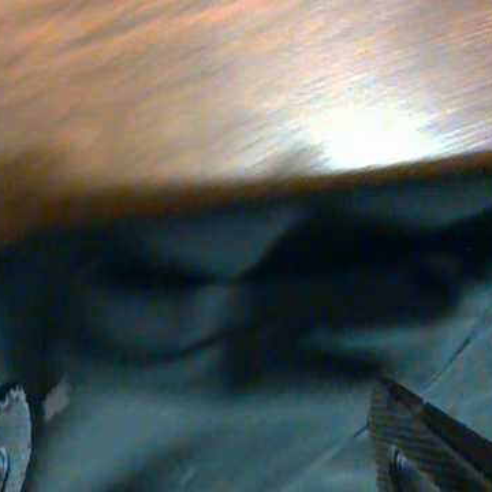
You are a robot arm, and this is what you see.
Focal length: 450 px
How far ahead of the fingertips is the black fabric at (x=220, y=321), measured along the gripper's pointing direction, in cm? Round it. Number only.
Answer:
6
pointing line of jaws within 4 centimeters of the black fabric
Answer:
Yes.
